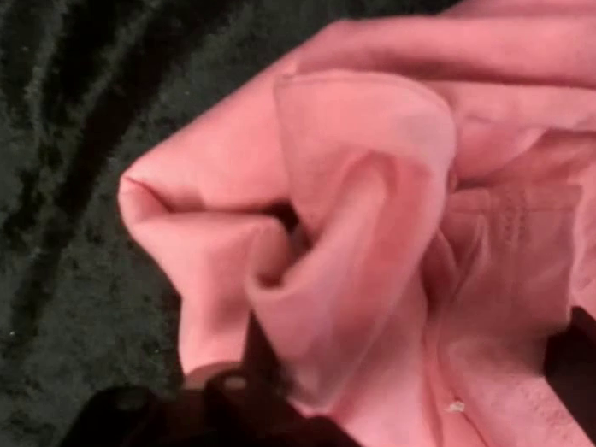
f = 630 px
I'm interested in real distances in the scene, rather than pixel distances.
the spot at pixel (268,135) / the spot at pixel (578,284) distance - 9.0 cm
farther from lens, the pink cloth near (351,132) or the spot at pixel (578,284) - The spot at pixel (578,284)
depth of the spot at pixel (490,426) - 16.9 cm
